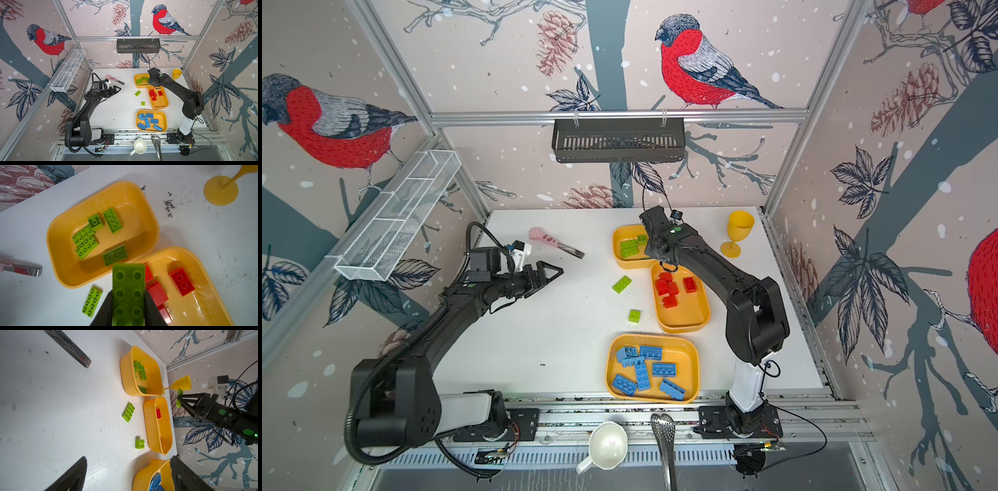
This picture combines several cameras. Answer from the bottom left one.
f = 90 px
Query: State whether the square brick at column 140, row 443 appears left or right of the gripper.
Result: right
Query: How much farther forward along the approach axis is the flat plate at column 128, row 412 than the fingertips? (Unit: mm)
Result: ~225 mm
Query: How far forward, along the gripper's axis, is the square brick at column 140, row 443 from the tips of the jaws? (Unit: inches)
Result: ~7.3 in
